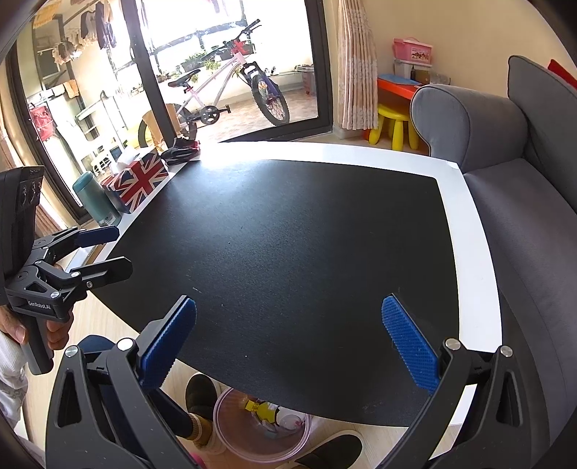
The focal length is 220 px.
Input: For the log: distance between the point at (386, 410) and the point at (413, 192) in inches?
Output: 14.2 in
Input: For the log: distance between the point at (172, 122) and the point at (394, 227) in inches?
Output: 58.7 in
Input: For the log: distance between the point at (206, 407) and the point at (465, 284) in inches?
Output: 26.8 in
Input: distance from camera to the point at (413, 192) in inches?
Output: 14.7 in
Input: What's the depth of the point at (394, 227) in this frame in inches?
Output: 12.9 in
